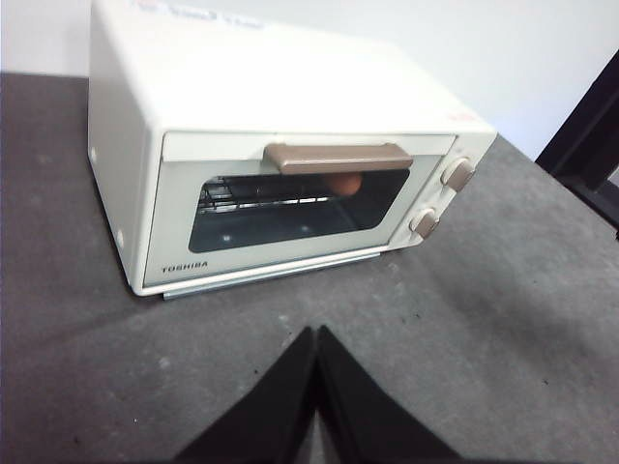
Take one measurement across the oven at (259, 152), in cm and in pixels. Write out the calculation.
Physical span ~ 42.5 cm
Endpoints: (88, 147), (481, 159)
Span in pixels = sqrt((481 - 88)**2 + (159 - 147)**2) = 393 px
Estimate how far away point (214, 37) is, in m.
0.396
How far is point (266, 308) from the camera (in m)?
0.457
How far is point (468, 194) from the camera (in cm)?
79.9
